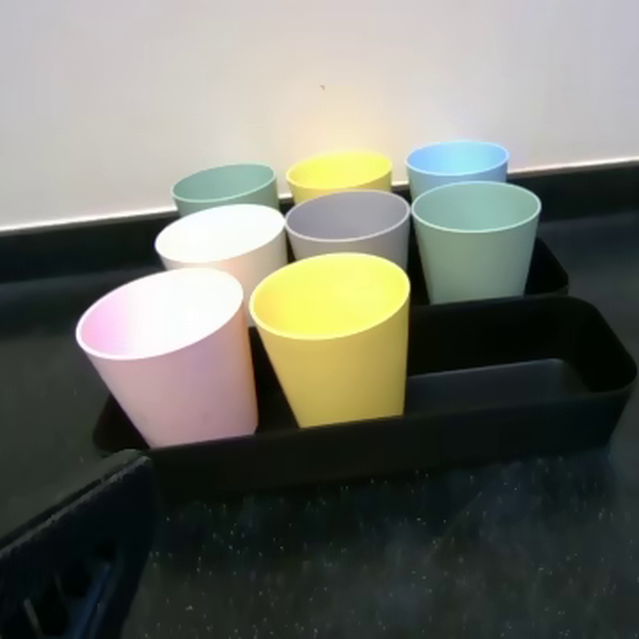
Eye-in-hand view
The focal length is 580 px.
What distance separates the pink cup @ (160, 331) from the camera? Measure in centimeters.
The distance between the lens and the pink cup @ (160, 331) is 31.0 centimeters.
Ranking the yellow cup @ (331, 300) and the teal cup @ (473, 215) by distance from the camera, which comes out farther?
Comparing the yellow cup @ (331, 300) with the teal cup @ (473, 215), the object at greater depth is the teal cup.
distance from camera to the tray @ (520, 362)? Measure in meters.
Seen from the camera, the tray @ (520, 362) lies at a depth of 0.364 meters.
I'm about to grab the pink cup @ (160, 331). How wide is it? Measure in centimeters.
To grasp the pink cup @ (160, 331), the gripper must open about 7.0 centimeters.
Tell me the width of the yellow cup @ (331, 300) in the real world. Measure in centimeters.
To fit around the yellow cup @ (331, 300), the fingers should spread 6.7 centimeters.
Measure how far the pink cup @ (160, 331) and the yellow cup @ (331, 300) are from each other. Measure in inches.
The distance separating the pink cup @ (160, 331) and the yellow cup @ (331, 300) is roughly 3.7 inches.
